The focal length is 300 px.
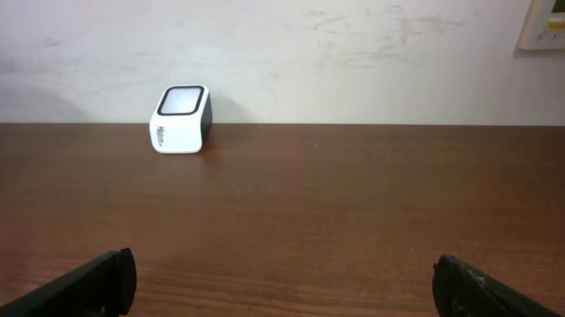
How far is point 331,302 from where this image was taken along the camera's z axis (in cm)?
27.0

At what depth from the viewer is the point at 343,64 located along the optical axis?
56.7 cm

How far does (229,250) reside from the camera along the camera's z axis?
32.9cm

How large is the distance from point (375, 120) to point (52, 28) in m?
0.670

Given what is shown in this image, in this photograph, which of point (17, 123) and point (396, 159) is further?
point (17, 123)

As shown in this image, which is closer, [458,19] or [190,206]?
[190,206]

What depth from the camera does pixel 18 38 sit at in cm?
60.5

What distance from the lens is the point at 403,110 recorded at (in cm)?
59.8

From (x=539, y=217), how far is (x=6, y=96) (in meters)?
1.010

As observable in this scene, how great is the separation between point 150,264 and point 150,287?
0.103ft

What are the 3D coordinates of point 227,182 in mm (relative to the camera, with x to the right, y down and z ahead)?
(-82, 35, 448)

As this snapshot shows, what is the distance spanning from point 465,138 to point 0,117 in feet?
3.344

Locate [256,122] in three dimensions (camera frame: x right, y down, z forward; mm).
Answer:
(-56, -76, 644)

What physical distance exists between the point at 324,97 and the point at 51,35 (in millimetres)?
561

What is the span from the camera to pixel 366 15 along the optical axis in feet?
1.713

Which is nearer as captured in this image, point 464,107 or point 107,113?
point 464,107

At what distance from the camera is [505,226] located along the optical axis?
349mm

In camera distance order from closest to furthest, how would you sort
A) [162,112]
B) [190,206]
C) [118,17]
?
[190,206], [162,112], [118,17]

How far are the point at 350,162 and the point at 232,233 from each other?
0.747 ft

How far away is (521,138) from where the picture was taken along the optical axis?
1.777 feet

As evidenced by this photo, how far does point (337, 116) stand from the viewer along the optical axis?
2.028 feet

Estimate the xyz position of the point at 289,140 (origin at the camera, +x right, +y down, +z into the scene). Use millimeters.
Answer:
(13, -34, 564)

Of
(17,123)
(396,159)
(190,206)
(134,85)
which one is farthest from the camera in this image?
(17,123)
